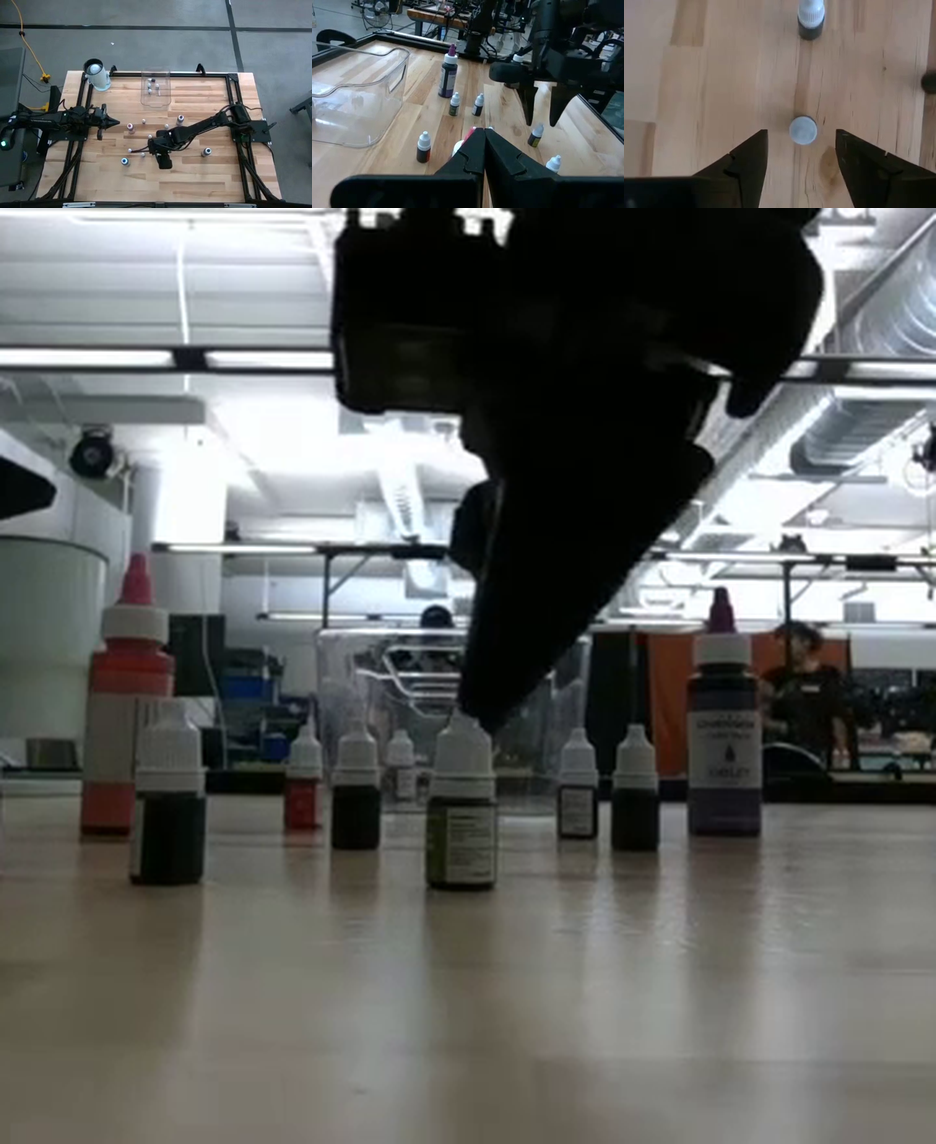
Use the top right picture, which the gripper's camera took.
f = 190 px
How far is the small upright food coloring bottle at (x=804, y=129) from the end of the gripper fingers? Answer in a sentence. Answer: From the fingertips, the distance to the small upright food coloring bottle at (x=804, y=129) comes to 0.005 m.
